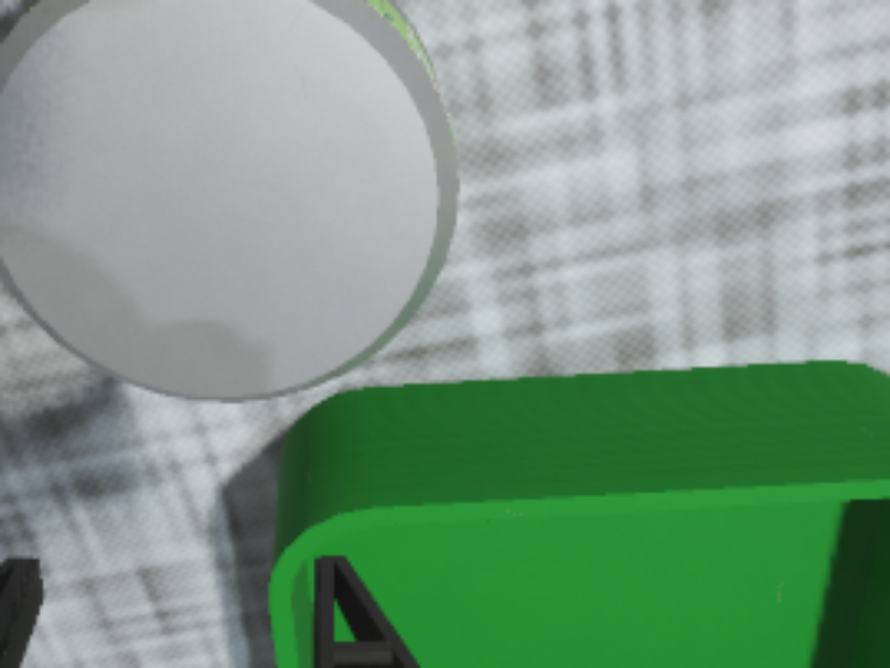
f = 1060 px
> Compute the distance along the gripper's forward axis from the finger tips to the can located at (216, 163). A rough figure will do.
3 in
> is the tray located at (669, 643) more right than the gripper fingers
Yes
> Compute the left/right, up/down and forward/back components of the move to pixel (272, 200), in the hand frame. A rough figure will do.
Right: 0 in, up: 1 in, forward: 3 in
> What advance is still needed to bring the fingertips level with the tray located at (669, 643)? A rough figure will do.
4 in
